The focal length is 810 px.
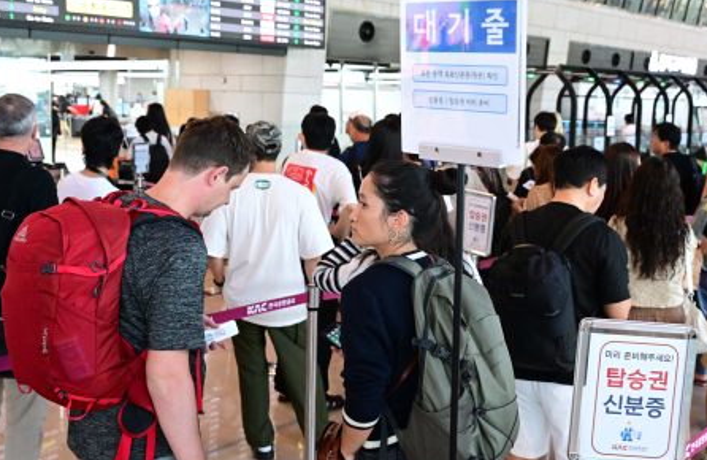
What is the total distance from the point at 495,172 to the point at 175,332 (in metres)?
3.47

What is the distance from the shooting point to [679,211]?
3540 mm

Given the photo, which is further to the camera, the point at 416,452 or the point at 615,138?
the point at 615,138

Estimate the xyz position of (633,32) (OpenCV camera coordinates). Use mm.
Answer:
(6289, -4441, 17868)

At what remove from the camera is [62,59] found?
372 inches

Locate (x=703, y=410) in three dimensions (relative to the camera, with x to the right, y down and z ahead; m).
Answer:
(2.34, 1.21, 5.24)

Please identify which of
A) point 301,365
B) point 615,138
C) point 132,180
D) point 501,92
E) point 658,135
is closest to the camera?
point 501,92

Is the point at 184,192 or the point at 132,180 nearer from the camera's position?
the point at 184,192

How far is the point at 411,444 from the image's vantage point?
2081 millimetres

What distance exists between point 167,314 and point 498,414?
0.88 meters

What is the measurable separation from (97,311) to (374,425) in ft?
2.52

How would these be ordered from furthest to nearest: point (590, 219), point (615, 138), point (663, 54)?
point (663, 54) > point (615, 138) > point (590, 219)

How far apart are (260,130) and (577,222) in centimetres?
170

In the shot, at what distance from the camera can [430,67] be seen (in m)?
1.97

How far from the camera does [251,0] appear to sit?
957cm

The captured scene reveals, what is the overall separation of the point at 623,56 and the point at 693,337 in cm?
1721

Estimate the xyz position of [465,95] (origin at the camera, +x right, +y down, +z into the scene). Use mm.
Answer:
(263, -314, 1891)

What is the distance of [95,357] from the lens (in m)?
1.87

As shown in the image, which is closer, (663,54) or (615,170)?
(615,170)

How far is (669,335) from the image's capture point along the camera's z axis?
1.79 meters

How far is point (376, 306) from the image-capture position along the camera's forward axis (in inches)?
79.7

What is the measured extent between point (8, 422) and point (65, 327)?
201 centimetres

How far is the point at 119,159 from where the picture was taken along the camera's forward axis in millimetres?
8645
